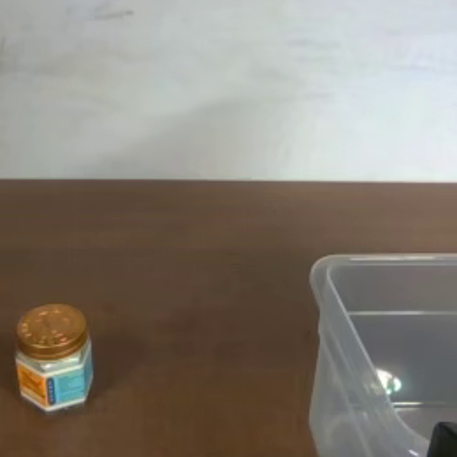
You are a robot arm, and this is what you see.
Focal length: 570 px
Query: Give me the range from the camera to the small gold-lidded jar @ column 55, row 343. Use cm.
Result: 31.8 centimetres
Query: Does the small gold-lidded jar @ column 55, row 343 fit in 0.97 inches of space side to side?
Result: No
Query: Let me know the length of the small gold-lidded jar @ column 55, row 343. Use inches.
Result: 2.4 inches
